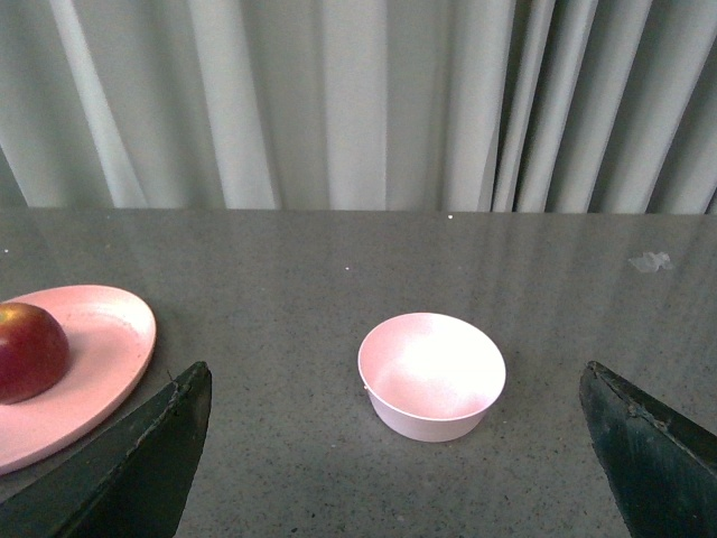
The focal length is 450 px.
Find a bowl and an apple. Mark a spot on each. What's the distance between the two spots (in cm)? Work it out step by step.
Bowl: pixel (431, 370), depth ≈ 42.9 cm
Apple: pixel (34, 341), depth ≈ 37.8 cm
Offset in the image plane ≈ 35.0 cm
Depth offset = 42.9 − 37.8 = 5.1 cm
Total distance = √(offset in the image plane² + depth offset²) = √(35.0² + 5.1²) = 35.4 cm
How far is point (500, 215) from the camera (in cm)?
71.9
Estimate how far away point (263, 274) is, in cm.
57.0
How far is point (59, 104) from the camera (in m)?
0.677
